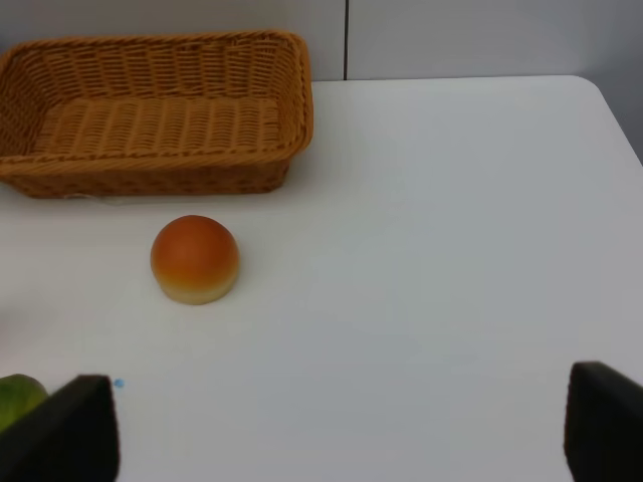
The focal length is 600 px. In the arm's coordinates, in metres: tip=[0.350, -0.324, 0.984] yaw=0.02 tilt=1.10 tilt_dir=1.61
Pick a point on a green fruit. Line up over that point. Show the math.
Green fruit: pixel (18, 397)
Spot straight below the gripper: below the picture
Gap right in the picture ≈ -0.191 m
Gap up in the picture ≈ 0.112 m
Picture right, in the arm's axes = (cos(yaw), sin(yaw)) = (cos(0.02), sin(0.02)) = (1.000, 0.020)
Picture up, in the arm's axes = (-sin(yaw), cos(yaw)) = (-0.020, 1.000)
Move = gap right × picture right + gap up × picture up = -0.191 × (1.000, 0.020) + 0.112 × (-0.020, 1.000) = (-0.193, 0.108) m
New position = tip + move = (0.350, -0.324) + (-0.193, 0.108) = (0.157, -0.216) m
Length of the move = √((-0.193)² + 0.108²) = 0.221 m
Lined up before the move (within 0.02 m)? 0.221 ≥ 0.02, so no
